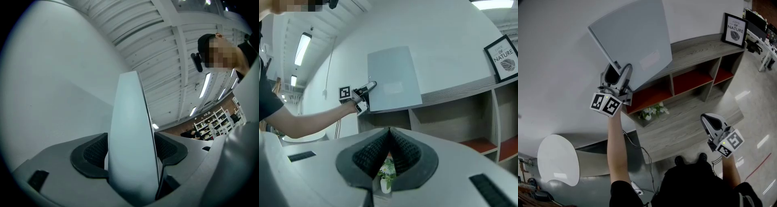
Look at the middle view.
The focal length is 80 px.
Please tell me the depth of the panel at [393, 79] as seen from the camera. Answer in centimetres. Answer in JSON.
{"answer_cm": 37.9}
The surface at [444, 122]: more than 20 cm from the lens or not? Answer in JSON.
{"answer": true}
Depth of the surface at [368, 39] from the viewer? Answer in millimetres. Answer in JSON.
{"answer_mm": 692}
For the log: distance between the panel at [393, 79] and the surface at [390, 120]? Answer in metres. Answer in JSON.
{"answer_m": 0.248}
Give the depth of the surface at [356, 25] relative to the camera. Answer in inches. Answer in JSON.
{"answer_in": 34.9}
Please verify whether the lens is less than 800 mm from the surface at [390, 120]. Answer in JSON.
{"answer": true}
